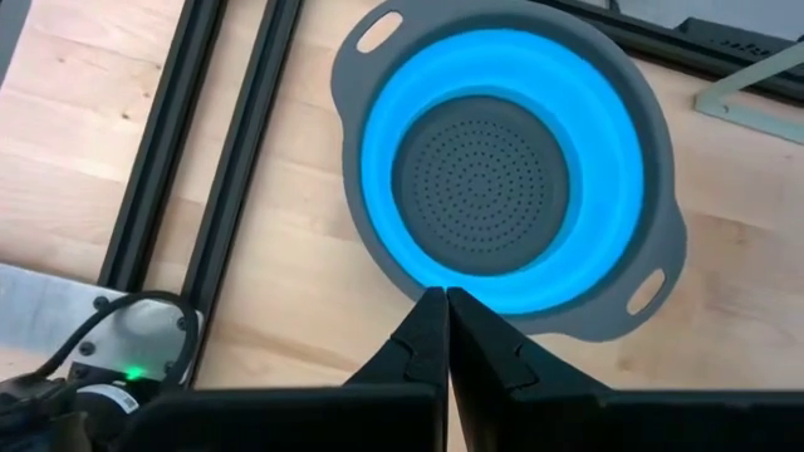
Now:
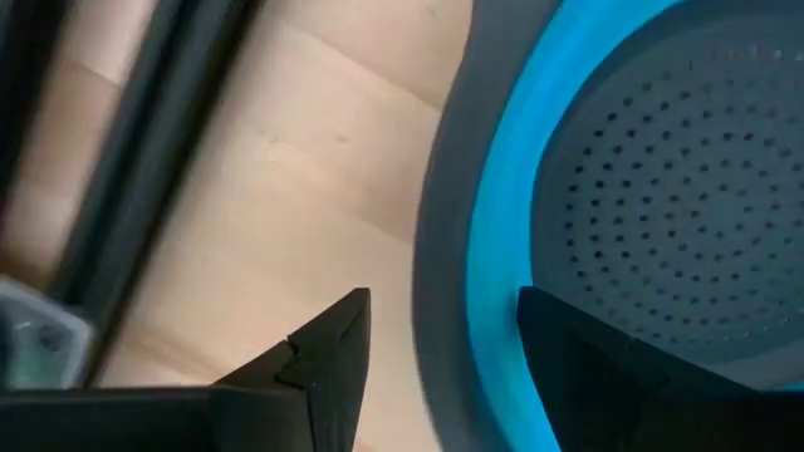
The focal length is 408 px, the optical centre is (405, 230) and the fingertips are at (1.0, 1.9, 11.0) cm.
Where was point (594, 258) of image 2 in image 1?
[432, 214]
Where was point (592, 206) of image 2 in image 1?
[425, 191]
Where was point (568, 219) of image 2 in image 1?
[416, 198]
